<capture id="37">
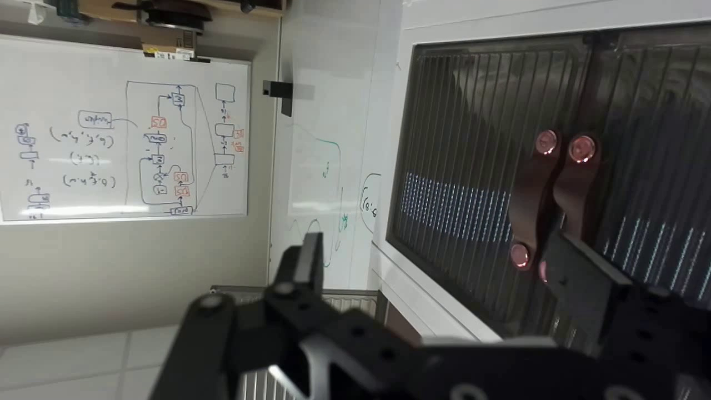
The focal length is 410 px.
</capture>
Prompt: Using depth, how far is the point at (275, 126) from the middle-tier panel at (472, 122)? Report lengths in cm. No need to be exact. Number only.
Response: 241

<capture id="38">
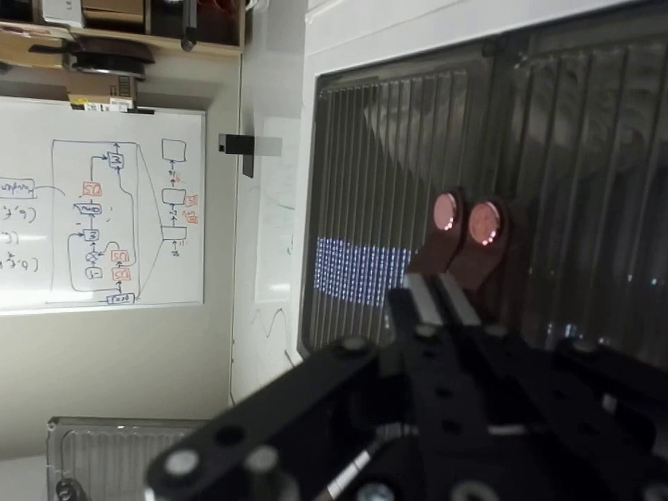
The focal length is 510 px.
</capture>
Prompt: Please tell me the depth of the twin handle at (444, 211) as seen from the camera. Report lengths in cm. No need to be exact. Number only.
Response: 19

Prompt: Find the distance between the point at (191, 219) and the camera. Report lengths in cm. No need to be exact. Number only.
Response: 258

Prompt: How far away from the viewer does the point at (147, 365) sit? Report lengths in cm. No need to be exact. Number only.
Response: 264

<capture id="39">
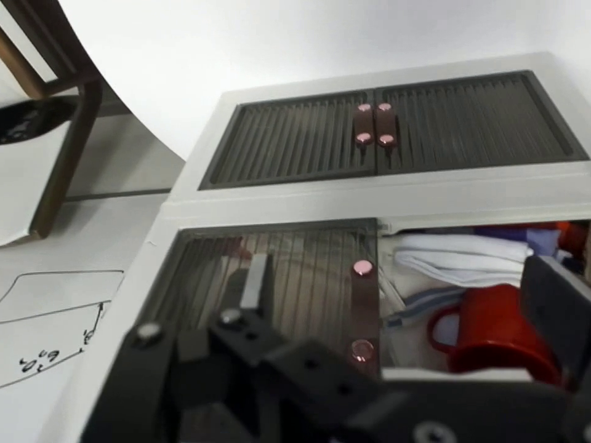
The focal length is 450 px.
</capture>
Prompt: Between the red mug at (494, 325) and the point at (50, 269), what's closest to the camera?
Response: red mug at (494, 325)

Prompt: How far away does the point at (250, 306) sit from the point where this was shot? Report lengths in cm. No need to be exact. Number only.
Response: 12

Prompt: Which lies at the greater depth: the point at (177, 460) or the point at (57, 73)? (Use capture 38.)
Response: point at (57, 73)

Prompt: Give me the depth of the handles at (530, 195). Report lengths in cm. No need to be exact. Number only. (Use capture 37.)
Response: 25

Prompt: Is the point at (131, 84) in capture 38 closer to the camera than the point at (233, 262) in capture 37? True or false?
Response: True

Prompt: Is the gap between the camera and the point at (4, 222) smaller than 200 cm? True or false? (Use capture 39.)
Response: True

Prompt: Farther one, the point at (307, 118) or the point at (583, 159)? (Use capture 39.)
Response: point at (307, 118)

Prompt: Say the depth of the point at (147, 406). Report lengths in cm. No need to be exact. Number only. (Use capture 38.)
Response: 269

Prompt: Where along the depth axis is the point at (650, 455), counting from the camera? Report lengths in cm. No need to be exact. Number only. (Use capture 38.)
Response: 8

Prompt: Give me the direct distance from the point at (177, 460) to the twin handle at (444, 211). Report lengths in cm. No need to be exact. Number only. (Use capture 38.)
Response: 14

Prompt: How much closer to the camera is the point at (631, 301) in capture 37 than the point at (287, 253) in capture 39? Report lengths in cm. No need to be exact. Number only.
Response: 30

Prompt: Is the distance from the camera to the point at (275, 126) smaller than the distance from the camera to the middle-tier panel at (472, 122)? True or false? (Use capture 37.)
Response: False

